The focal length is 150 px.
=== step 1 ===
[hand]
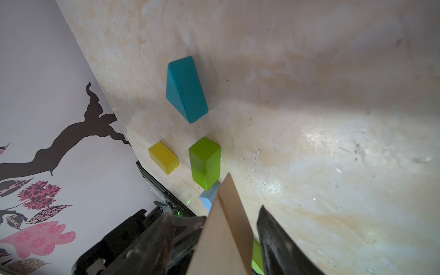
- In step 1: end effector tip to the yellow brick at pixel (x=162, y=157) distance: 9.3 inches.
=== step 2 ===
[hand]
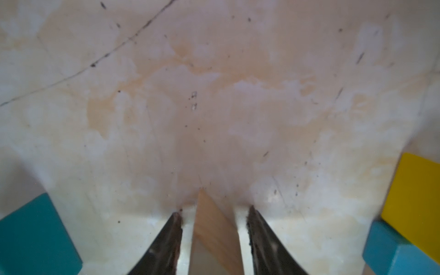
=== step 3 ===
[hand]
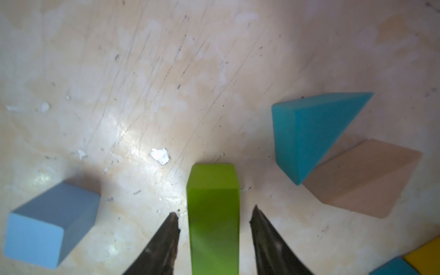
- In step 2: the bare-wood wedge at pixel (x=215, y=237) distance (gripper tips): 0.5 inches.
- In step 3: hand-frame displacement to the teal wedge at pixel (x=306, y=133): 1.9 inches right, 2.0 inches up, 0.4 inches forward.
